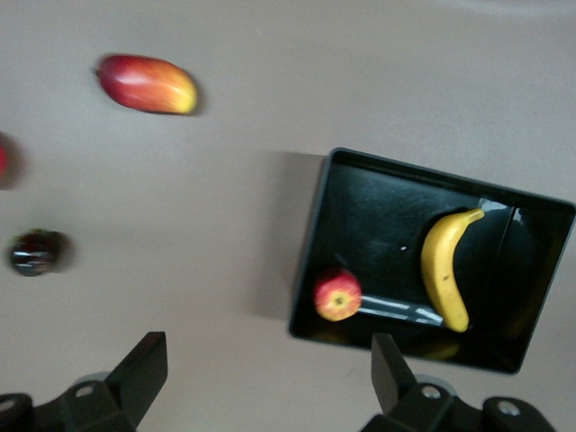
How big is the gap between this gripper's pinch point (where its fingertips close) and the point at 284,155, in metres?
0.36

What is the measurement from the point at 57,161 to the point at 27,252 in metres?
0.13

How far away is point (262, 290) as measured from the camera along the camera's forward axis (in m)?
0.53

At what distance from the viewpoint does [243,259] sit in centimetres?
51.7

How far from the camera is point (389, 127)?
1.609ft

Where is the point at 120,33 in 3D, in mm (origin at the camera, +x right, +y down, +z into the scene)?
(-222, -242, 449)

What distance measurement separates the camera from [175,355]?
1.775ft

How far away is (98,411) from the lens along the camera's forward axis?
0.303ft

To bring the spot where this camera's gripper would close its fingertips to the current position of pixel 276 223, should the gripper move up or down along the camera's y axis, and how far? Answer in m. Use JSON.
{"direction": "up", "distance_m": 0.057}

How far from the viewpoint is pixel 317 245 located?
0.52 meters

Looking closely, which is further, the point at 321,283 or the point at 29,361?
the point at 29,361

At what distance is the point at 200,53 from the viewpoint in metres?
0.46

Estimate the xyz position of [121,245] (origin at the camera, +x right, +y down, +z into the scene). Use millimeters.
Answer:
(-246, 37, 504)

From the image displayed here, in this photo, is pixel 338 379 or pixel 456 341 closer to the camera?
pixel 456 341

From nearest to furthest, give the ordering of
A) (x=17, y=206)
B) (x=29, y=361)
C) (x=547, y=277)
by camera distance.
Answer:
1. (x=547, y=277)
2. (x=17, y=206)
3. (x=29, y=361)

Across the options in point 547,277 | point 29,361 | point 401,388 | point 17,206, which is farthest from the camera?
point 29,361

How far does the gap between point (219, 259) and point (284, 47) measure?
1.016ft

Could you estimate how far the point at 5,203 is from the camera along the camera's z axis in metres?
0.48

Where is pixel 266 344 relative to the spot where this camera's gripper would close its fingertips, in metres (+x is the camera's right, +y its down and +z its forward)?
(-0.027, 0.132, 0.381)

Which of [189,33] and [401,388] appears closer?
[401,388]

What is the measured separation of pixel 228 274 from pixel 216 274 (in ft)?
0.06

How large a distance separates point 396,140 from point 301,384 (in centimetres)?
40.7

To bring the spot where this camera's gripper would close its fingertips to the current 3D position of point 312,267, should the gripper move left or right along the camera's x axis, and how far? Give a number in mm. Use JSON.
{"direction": "right", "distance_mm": 43}

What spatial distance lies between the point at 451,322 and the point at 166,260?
1.415ft

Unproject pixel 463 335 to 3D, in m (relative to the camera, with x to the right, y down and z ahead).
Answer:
(0.268, 0.179, 0.536)

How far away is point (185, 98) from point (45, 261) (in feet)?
0.94

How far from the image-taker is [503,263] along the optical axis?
1.729 feet
